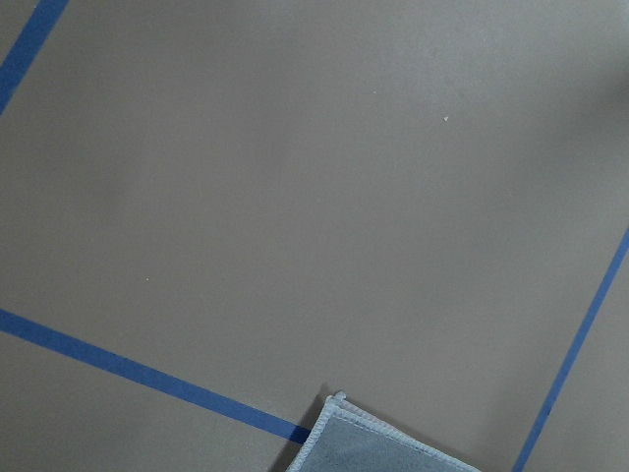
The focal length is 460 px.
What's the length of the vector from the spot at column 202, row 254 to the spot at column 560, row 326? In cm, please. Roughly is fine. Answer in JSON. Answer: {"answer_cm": 27}
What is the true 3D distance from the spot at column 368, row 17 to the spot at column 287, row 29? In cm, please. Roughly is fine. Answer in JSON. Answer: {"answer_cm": 5}
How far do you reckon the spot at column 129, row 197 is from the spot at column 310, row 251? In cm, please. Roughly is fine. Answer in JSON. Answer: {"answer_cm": 10}
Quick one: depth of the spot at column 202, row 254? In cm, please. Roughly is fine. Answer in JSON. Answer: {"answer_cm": 25}
